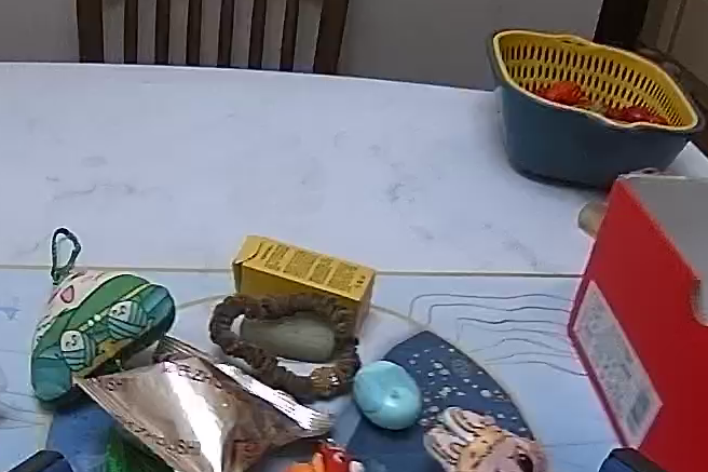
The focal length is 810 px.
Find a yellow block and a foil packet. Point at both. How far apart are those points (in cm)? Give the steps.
Yellow block: at (266, 269), depth ~ 44.9 cm
Foil packet: at (187, 405), depth ~ 34.3 cm
Gap in the image plane ~ 6.4 cm
Depth gap = 44.9 - 34.3 = 10.6 cm
Distance = sqrt(gap in the image plane**2 + depth gap**2) = sqrt(6.4**2 + 10.6**2) = 12.4 cm
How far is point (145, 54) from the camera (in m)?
1.32
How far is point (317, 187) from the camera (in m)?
0.59
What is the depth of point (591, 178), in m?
0.62
